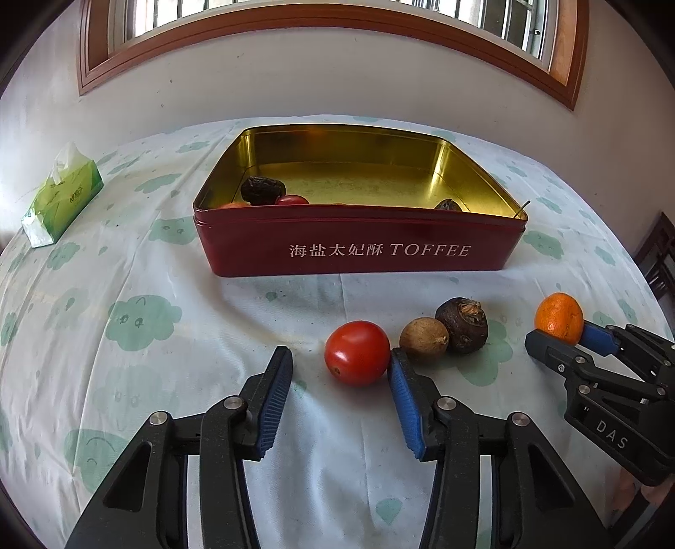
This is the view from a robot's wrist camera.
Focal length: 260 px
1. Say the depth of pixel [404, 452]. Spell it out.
Four inches.
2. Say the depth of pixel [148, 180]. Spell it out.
Ten inches.
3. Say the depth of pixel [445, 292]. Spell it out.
Seven inches.
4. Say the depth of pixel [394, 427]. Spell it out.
Four inches.
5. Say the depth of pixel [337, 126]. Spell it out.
Ten inches.
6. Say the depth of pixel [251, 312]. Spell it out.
Six inches.
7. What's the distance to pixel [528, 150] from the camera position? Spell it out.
Twenty-three inches.
